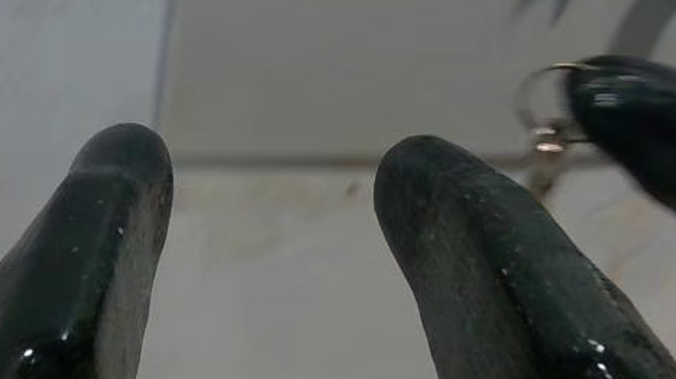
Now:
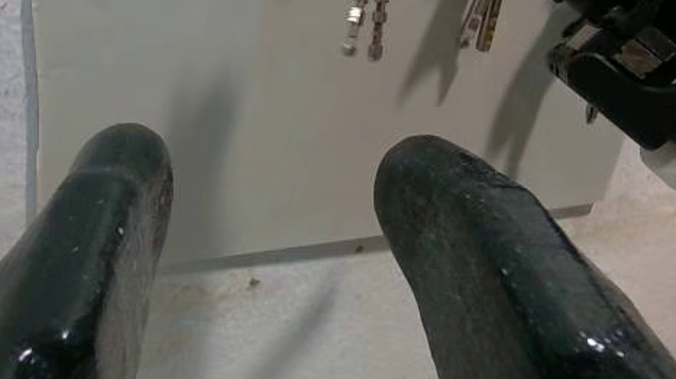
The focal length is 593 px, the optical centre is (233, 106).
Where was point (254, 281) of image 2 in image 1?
[350, 188]
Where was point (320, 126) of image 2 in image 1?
[433, 34]
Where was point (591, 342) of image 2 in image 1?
on the gripper
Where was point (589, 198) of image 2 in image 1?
out of view
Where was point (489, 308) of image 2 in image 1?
on the gripper
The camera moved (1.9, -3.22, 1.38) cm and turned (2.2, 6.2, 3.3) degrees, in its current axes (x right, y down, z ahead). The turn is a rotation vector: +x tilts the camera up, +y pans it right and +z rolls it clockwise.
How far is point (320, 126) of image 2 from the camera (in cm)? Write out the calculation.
Same point in image 1: (433, 34)
Lens distortion: small
With the camera's turn undone = (433, 34) rotated by (-2.2, -6.2, -3.3) degrees = (360, 50)
Parallax in y = 50 − 126 = -76 px
Pixels from centre = 50 − 106 = -56 px
Depth = (focal length × move down − pixels from centre × move ahead) ÷ parallax = (593 × (-3.22) − (-56) × 1.38) ÷ (-76) = (-1909.46 − (-77.28)) ÷ (-76) = -1832.18 ÷ (-76) = 24.1 cm
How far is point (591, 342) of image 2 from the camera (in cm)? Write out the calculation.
Same point in image 1: it moves with the camera, so can't triangulate
Depth ≈ 5.7 cm
